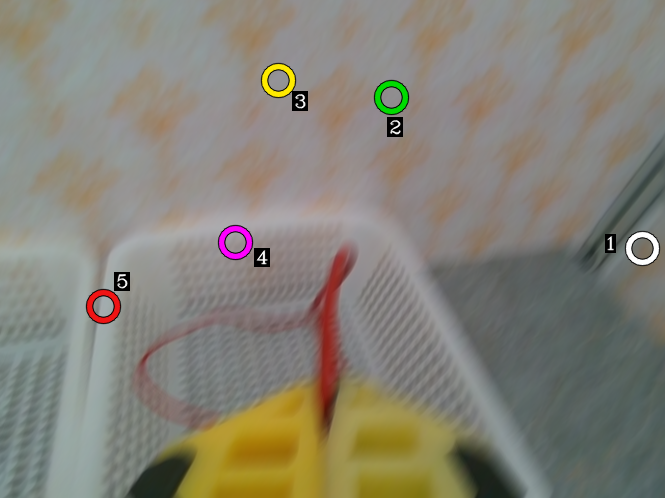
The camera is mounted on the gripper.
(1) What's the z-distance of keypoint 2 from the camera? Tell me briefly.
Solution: 349 mm from the camera.
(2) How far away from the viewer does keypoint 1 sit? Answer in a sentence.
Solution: I'd say 545 mm.
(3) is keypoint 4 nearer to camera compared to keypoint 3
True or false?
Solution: False
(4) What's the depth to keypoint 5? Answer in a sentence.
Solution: That's 308 mm.
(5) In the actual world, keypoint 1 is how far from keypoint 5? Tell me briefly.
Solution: Approximately 641 mm.
